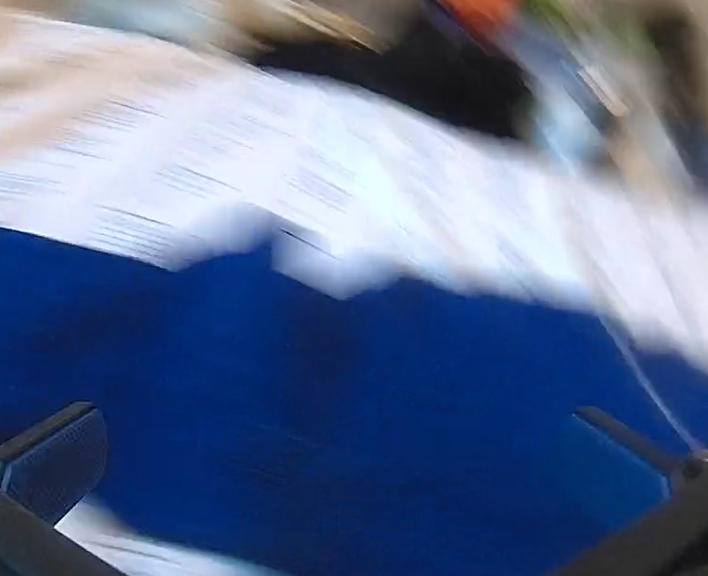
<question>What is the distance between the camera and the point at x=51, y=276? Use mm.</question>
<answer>254</answer>
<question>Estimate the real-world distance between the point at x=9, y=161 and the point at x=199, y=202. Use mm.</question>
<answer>100</answer>
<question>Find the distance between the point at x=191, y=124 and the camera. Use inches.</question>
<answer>16.4</answer>
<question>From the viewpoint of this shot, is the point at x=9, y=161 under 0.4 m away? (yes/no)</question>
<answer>Yes.</answer>
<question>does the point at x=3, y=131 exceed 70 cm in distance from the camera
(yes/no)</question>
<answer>No.</answer>
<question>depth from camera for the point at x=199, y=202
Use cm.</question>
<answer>34.3</answer>
